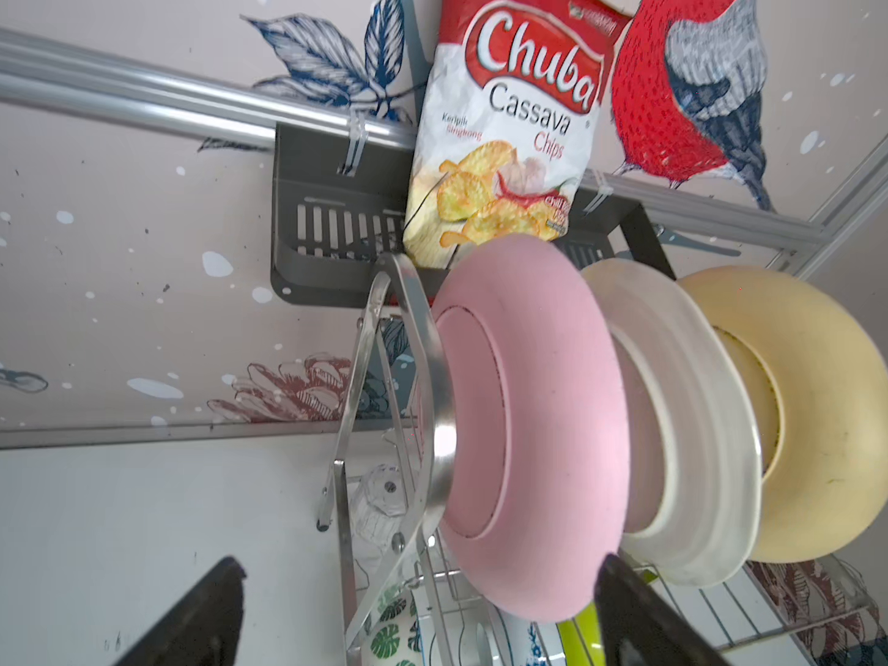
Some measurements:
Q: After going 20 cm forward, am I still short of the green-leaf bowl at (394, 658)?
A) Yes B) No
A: B
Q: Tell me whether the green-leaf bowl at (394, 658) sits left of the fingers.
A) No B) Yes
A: B
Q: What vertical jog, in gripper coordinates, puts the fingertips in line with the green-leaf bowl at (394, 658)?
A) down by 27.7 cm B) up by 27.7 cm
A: A
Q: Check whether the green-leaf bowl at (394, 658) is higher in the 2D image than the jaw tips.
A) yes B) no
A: B
